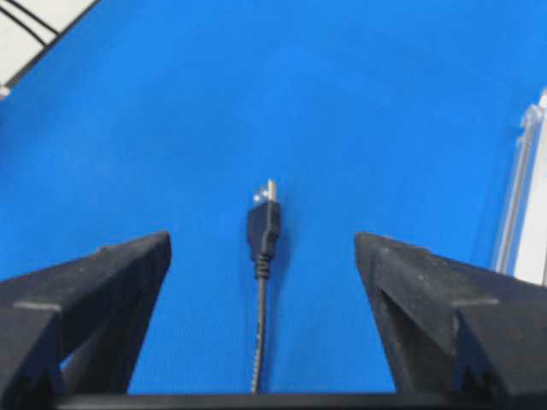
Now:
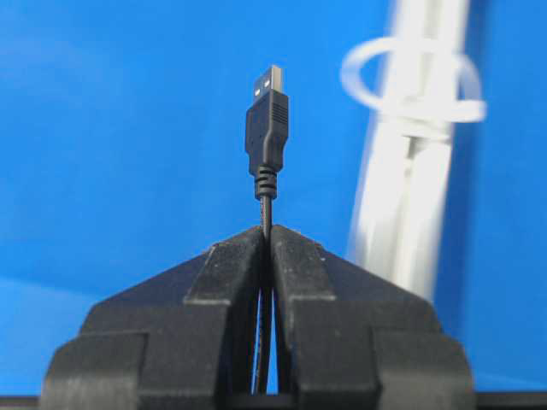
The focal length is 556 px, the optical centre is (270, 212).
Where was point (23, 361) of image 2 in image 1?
out of view
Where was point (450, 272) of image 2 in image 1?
out of view
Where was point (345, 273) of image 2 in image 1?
on the gripper
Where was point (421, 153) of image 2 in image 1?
out of view
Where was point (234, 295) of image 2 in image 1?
on the gripper
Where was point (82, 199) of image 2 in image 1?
hidden
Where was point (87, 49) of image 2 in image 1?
[172, 187]
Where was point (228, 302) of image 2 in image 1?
on the gripper
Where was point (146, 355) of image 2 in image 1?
on the gripper
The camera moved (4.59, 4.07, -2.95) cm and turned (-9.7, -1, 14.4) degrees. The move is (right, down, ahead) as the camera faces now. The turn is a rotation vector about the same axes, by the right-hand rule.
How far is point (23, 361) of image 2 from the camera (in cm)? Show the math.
In image 1: out of view, so can't triangulate
Depth ≈ 22.6 cm
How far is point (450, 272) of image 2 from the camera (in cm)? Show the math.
In image 1: out of view, so can't triangulate
Depth ≈ 24.3 cm
